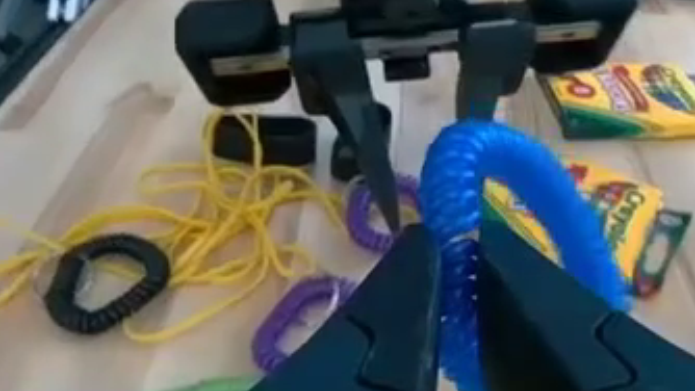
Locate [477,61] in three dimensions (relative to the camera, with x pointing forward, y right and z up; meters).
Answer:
(0.263, 0.052, 0.053)

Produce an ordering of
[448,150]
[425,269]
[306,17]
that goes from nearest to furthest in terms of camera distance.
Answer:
[425,269] < [448,150] < [306,17]

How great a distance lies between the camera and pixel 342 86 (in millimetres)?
266

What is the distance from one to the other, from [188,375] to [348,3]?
0.160 meters

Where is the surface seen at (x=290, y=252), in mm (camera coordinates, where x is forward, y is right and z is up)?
(321, -26, -26)

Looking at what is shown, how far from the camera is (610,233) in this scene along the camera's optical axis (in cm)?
31.7

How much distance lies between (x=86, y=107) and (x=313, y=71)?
0.196 meters

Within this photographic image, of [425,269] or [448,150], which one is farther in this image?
[448,150]

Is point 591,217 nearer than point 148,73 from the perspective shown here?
Yes

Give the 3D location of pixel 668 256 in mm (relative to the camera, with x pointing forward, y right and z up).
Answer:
(316, 155, -30)

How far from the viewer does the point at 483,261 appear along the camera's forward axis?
9.3 cm

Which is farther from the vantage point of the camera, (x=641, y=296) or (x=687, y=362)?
(x=641, y=296)

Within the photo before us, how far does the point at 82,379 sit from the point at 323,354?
233 mm

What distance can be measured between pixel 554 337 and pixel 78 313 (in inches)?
9.92

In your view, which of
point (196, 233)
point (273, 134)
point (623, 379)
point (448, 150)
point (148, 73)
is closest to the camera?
point (623, 379)

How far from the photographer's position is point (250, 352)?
0.916ft

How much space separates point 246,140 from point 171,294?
92mm

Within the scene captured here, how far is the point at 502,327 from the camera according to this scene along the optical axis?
0.278 feet

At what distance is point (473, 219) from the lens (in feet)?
0.340

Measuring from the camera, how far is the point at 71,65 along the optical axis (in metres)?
0.438

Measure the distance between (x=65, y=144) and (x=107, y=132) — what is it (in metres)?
0.022

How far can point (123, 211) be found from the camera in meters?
0.333

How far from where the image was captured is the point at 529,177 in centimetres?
12.8
